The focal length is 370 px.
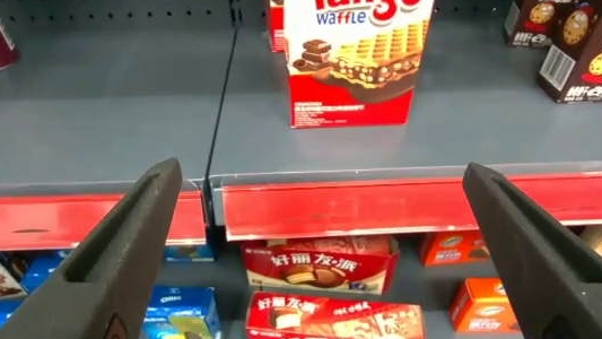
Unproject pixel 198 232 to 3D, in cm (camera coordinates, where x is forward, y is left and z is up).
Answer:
(26.6, 7.5, -4.6)

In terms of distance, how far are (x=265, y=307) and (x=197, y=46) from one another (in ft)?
1.142

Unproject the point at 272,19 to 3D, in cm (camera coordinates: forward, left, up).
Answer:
(39.7, 3.0, 15.9)

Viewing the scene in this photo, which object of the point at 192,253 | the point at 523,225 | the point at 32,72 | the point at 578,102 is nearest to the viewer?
the point at 523,225

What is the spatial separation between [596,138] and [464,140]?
103 mm

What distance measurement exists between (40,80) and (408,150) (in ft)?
1.203

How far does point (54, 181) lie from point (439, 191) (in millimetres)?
276

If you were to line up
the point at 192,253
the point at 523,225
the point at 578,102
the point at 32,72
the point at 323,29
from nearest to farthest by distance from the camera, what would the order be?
the point at 523,225, the point at 323,29, the point at 578,102, the point at 32,72, the point at 192,253

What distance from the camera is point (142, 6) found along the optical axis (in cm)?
45.7

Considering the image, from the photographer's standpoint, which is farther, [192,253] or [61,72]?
[192,253]

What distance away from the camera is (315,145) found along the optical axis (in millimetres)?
292

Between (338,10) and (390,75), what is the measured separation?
67 mm

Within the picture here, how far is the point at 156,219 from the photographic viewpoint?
10.1cm

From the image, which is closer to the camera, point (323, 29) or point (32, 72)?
point (323, 29)

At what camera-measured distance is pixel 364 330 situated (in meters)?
0.484

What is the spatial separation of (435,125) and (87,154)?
11.05 inches

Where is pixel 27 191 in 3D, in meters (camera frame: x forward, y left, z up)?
(0.259, 0.195, -0.016)

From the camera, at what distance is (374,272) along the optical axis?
0.594 meters

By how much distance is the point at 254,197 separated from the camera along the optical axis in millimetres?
258

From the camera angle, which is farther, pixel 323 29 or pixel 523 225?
pixel 323 29

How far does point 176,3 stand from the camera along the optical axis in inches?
18.03

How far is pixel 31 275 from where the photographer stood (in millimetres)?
527

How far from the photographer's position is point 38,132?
0.307 metres
